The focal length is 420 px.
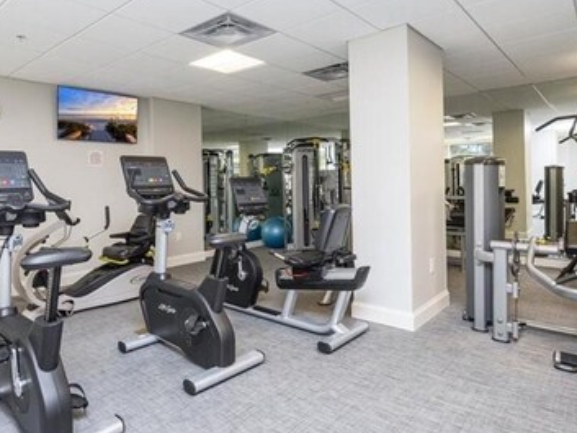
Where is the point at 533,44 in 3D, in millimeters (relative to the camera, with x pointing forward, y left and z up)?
(4306, -2334, 1697)

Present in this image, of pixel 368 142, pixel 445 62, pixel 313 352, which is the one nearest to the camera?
pixel 313 352

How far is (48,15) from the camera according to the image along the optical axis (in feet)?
9.19

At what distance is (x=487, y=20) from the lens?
11.6 feet

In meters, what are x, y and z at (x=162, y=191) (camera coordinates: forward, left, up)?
(3.03, 0.97, 0.20)

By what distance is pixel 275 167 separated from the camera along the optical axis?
9.06 m

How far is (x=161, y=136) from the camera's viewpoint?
5837 millimetres

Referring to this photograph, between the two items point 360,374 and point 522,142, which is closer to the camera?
point 360,374

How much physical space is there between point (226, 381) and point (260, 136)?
26.9ft

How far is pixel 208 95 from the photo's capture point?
227 inches

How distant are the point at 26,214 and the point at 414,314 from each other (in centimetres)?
305

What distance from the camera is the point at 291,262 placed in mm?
3560

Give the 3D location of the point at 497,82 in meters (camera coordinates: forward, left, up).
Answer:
(5.96, -2.76, 1.85)

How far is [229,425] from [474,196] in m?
2.76

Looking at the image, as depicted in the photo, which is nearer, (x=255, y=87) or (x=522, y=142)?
(x=255, y=87)

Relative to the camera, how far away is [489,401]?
2.63 m

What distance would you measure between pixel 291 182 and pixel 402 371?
434cm

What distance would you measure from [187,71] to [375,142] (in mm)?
2251

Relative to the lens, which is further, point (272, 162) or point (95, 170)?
point (272, 162)

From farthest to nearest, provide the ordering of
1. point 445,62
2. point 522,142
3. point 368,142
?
point 522,142
point 445,62
point 368,142

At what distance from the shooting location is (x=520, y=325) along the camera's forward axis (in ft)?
12.4

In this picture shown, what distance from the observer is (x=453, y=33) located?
3819 mm

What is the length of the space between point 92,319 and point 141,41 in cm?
262
